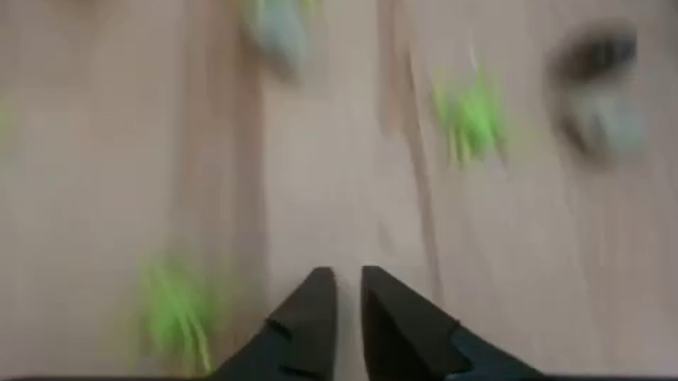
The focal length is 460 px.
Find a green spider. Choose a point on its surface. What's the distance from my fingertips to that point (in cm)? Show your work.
Where the fingertips would meet: pixel (343, 283), depth ≈ 10.9 cm
Green spider: pixel (184, 312), depth ≈ 11.2 cm
Forward = object depth - fingertip depth = 11.2 - 10.9 = 0.3 cm
Right of the fingertips ≈ -3.8 cm
Down from the fingertips ≈ 0.8 cm
Total distance = √(forward² + right² + down²) = √(0.3² + (-3.8)² + 0.8²) = 3.9 cm
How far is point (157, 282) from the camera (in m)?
0.113
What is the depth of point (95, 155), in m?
0.119
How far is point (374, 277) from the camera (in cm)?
9.7
